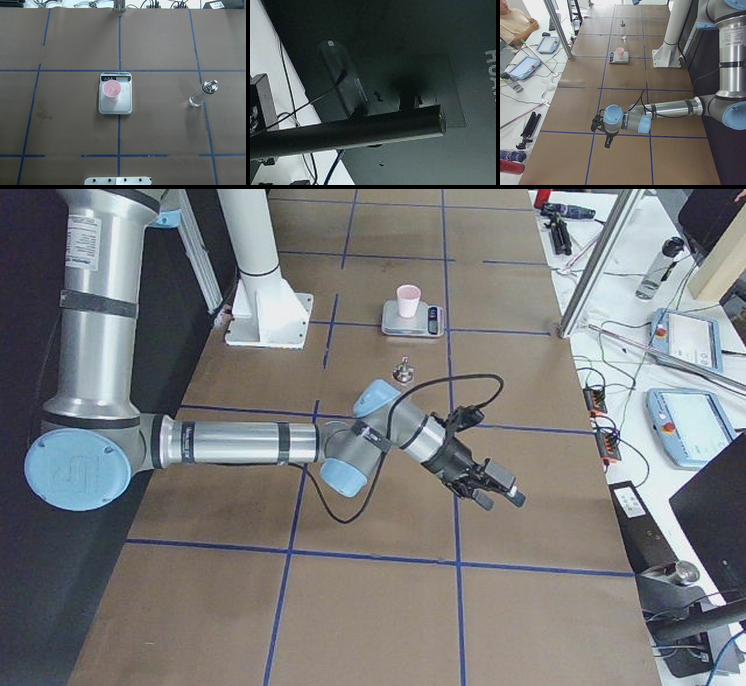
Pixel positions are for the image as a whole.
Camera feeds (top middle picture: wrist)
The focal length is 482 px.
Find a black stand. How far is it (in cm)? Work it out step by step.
Position in the image: (335, 136)
Edges: (338, 120), (342, 149)
Size in pixels = sqrt((342 - 338)**2 + (149 - 120)**2) = 29 px
Real size ~ 3.7 cm
Distance = focal length * real size / size in pixels = 482 * 3.7 / 29 = 61.5 cm
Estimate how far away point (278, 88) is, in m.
0.894
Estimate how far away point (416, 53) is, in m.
0.587
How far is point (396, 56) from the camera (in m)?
0.600
